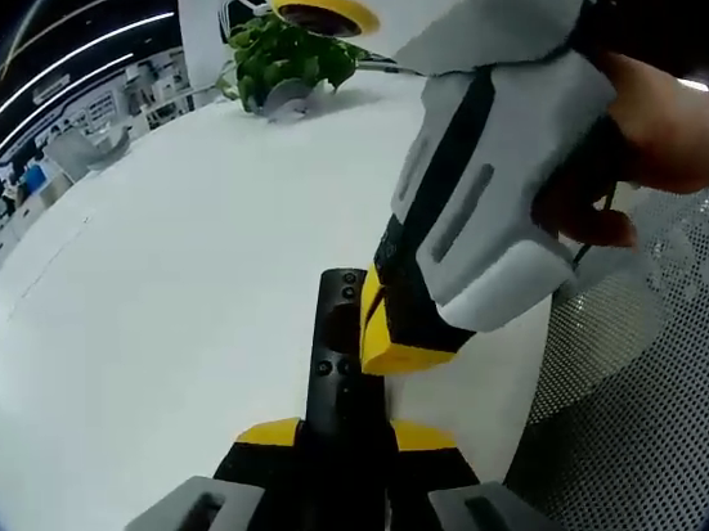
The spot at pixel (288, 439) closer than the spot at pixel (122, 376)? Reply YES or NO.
YES
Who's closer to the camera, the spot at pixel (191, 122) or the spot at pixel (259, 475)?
The spot at pixel (259, 475)
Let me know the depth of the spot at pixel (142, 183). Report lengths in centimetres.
34.2 cm
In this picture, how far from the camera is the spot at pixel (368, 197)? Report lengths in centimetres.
25.7 cm
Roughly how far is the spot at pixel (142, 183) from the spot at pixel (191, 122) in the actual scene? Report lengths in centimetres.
41.6 cm
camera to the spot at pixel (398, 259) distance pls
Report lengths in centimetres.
10.1 cm
